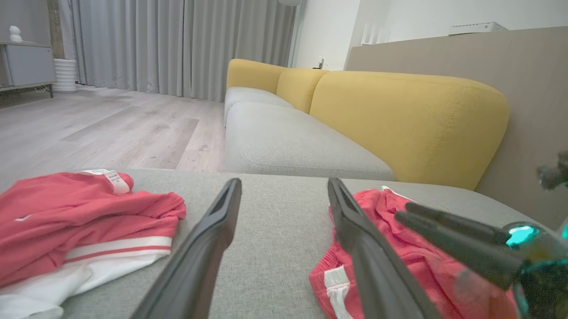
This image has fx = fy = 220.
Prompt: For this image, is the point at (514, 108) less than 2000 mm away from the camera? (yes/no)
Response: Yes.

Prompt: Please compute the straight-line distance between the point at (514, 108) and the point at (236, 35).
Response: About 3367 mm.

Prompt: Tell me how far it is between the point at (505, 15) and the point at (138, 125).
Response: About 2407 mm.

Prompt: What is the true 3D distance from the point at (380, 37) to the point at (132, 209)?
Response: About 2095 mm.

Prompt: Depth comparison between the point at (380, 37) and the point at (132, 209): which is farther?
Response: The point at (380, 37).

